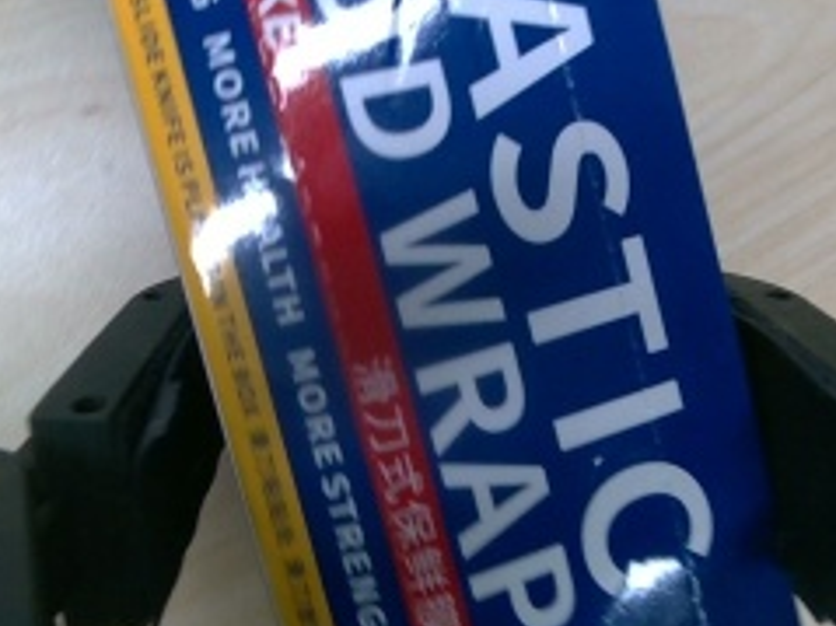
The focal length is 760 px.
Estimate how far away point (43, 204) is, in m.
0.110
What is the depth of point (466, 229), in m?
0.061
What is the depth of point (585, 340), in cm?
6.3
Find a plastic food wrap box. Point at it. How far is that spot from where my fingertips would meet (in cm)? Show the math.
Where the fingertips would meet: pixel (450, 319), depth ≈ 11.2 cm
Plastic food wrap box: pixel (390, 15), depth ≈ 6.0 cm
Ahead = object depth − fingertip depth = 6.0 − 11.2 = -5.2 cm
Right of the fingertips ≈ -1.0 cm
Down from the fingertips ≈ -2.7 cm
Distance = √(ahead² + right² + down²) = √((-5.2)² + (-1.0)² + (-2.7)²) = 5.9 cm
